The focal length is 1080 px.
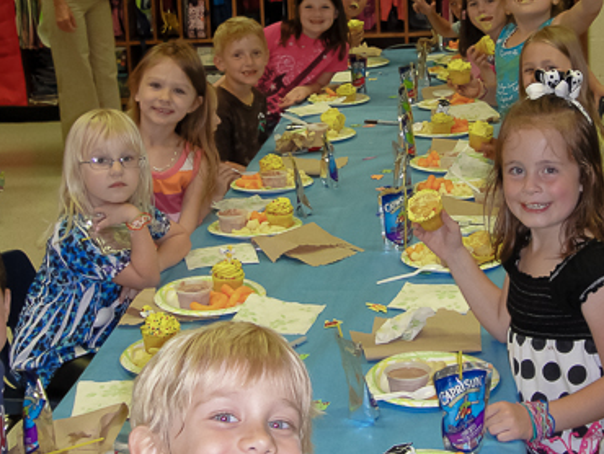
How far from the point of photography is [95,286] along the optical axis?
2.63 metres

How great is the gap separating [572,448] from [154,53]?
1.79m

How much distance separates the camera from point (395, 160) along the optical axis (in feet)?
11.1

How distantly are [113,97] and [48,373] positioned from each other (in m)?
4.25

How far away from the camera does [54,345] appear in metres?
2.64

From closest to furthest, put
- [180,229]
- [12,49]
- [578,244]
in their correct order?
[578,244] < [180,229] < [12,49]

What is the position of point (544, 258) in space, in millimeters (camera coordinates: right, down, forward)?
(473, 62, 2098)

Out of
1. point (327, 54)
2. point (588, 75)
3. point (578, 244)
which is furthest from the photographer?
point (327, 54)

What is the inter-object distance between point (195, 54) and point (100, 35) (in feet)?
11.2

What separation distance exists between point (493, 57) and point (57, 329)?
8.28 ft

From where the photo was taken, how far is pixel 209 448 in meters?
1.23

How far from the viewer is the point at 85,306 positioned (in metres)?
2.65

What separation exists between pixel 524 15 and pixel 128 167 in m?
1.86

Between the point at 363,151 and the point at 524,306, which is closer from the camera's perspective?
the point at 524,306

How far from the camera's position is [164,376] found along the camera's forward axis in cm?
127

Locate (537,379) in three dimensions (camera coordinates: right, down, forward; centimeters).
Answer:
(45, 29, 208)

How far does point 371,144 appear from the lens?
3856 millimetres

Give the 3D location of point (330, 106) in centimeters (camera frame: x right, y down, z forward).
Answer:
(12, -50, 446)

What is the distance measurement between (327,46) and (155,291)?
2.65 m

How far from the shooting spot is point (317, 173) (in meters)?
3.51

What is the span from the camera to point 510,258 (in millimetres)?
2205

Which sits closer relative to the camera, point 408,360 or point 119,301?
point 408,360

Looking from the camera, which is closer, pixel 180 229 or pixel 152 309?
pixel 152 309
